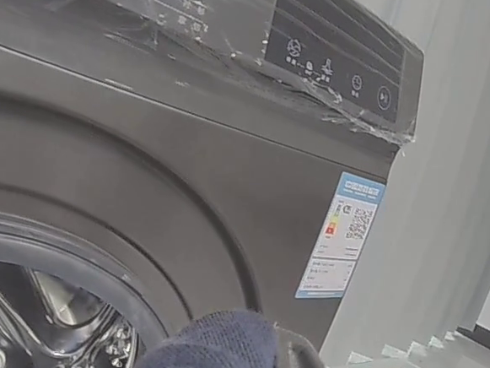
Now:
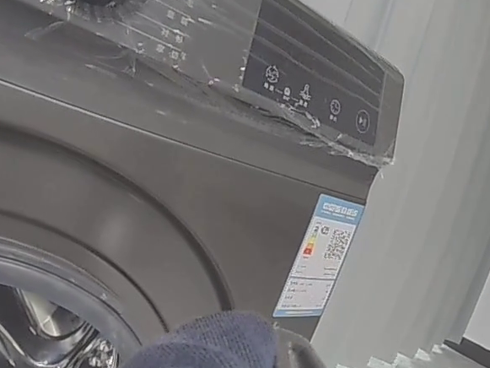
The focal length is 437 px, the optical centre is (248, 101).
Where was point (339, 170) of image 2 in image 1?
[361, 147]
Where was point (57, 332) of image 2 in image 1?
[73, 321]
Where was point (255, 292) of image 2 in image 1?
[277, 273]
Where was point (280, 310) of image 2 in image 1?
[302, 291]
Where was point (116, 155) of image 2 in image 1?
[138, 130]
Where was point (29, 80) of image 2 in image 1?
[50, 53]
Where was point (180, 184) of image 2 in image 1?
[202, 160]
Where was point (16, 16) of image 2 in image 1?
out of view
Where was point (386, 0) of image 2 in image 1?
out of view
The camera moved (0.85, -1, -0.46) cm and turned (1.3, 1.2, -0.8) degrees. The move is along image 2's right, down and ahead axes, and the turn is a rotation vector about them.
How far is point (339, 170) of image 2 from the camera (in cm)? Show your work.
Same point in image 1: (361, 147)
Lens distortion: small
Corrected for the turn = (361, 147) rotated by (-1.3, -1.2, 0.8) degrees = (351, 158)
Parallax in x = 351 - 339 = 12 px
Pixels from centre = 351 - 248 = 103 px
Depth = (focal length · move right - pixels from centre · move ahead) / parallax = (437 · 0.85 - 103 · (-0.46)) / 12 = (371.45 - (-47.38)) / 12 = 418.83 / 12 = 34.9 cm
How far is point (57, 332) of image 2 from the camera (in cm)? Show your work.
Same point in image 1: (73, 321)
Lens distortion: too large to triangulate
Depth ≈ 54.0 cm
